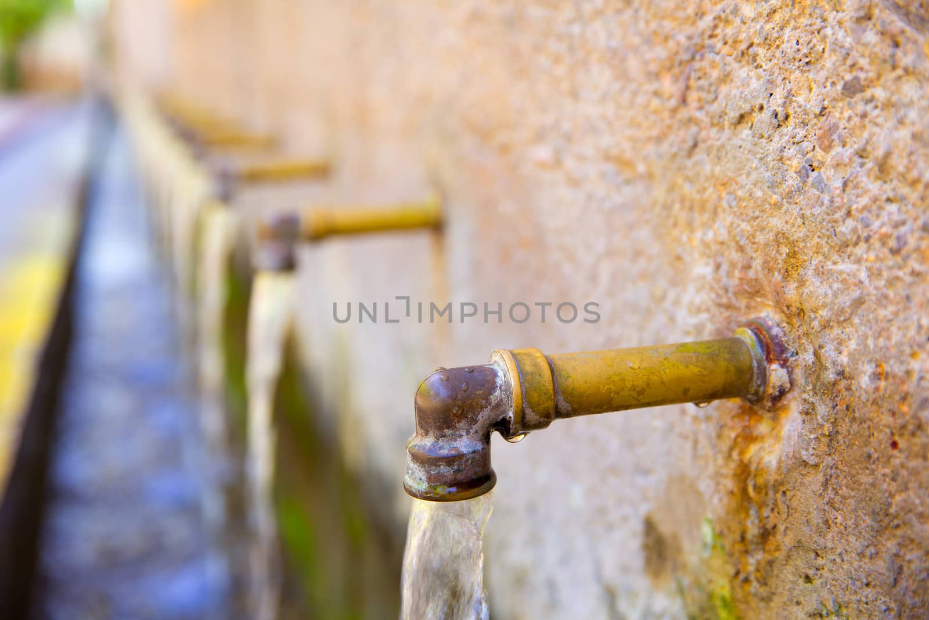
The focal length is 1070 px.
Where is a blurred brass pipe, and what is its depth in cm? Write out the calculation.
Pixel: (338, 226)
Edge pixels: (258, 243), (440, 207)
Apparent size = sqrt((440 - 258)^2 + (243 - 207)^2) = 186 px
Real size ≈ 11.7 cm
Distance = focal length * real size / apparent size = 1070 * 11.7 / 186 = 67.3 cm
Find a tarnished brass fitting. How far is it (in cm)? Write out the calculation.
Pixel: (573, 394)
Edge pixels: (409, 441), (785, 347)
Apparent size = sqrt((785 - 409)^2 + (441 - 347)^2) = 388 px
Real size ≈ 14.3 cm
Distance = focal length * real size / apparent size = 1070 * 14.3 / 388 = 39.4 cm
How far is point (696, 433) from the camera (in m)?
0.47
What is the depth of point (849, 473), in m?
0.39
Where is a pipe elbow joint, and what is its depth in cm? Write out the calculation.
Pixel: (457, 432)
Edge pixels: (432, 500), (481, 365)
Apparent size = sqrt((481 - 432)^2 + (500 - 365)^2) = 144 px
Real size ≈ 5.2 cm
Distance = focal length * real size / apparent size = 1070 * 5.2 / 144 = 38.6 cm
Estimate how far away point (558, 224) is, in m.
0.55
